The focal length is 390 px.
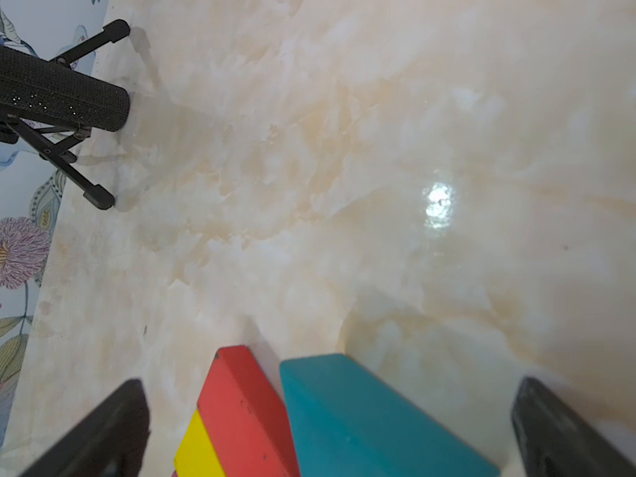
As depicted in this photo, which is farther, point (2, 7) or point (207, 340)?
point (2, 7)

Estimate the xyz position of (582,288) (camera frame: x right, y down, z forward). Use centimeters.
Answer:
(6.3, 1.1, 9.3)

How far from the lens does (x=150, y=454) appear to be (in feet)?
0.794

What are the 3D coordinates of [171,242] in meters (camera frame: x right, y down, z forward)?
(-0.091, 0.001, 0.250)

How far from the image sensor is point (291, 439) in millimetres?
149

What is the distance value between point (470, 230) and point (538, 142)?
2.9 centimetres

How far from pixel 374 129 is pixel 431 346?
7.2 centimetres

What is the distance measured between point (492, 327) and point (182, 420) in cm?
17.6

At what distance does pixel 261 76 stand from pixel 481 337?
0.155 m

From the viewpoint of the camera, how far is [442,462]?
10.3cm

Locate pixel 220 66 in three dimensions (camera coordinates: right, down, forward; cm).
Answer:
(-5.9, -9.8, 22.8)

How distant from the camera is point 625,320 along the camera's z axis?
8.7 cm

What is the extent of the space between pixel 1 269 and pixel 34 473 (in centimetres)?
58.1

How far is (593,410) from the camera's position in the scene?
91 millimetres

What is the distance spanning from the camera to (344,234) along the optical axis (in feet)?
0.486

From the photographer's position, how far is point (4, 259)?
0.525 m

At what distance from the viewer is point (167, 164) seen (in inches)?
10.53

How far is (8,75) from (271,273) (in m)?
0.250

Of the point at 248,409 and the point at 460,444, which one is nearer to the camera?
the point at 460,444

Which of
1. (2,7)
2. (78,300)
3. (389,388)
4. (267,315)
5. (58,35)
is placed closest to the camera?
(389,388)

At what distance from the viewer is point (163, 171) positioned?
0.888ft

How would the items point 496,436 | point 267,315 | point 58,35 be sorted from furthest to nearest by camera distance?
point 58,35 > point 267,315 > point 496,436

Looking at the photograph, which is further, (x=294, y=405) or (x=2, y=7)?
(x=2, y=7)
